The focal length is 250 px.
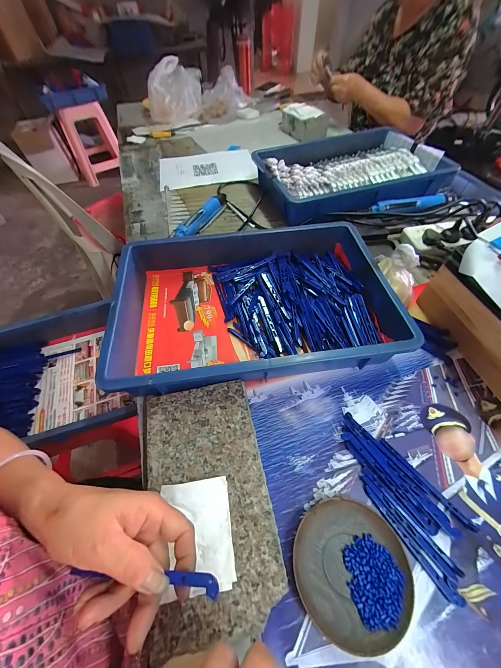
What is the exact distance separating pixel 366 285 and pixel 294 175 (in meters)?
0.367

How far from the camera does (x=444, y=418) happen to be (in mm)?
352

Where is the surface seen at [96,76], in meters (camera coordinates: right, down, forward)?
(-1.117, -1.866, 1.827)

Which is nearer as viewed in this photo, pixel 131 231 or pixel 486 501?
pixel 486 501

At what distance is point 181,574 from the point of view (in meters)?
0.199

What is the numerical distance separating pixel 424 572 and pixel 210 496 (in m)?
0.240

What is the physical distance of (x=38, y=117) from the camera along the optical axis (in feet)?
6.249

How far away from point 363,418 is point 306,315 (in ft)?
0.579

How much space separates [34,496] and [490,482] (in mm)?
488

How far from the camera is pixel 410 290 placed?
43.4 centimetres

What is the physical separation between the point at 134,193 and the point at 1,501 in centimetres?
76.7

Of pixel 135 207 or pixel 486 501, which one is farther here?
pixel 135 207

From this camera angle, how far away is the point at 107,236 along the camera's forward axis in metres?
0.850

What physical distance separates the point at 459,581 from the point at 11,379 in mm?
817

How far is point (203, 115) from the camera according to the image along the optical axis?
1.035m

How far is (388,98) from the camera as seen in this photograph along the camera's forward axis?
86.1cm

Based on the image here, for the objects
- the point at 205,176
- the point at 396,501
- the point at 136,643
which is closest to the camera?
the point at 136,643

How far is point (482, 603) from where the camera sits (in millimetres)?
253

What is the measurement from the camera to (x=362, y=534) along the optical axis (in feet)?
0.916

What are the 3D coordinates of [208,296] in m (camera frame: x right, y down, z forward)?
(-0.081, -0.072, 0.487)

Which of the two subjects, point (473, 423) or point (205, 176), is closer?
point (473, 423)

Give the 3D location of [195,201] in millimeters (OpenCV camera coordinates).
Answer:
(-150, -360, 685)

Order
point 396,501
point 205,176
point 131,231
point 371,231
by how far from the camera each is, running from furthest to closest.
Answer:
1. point 205,176
2. point 131,231
3. point 371,231
4. point 396,501
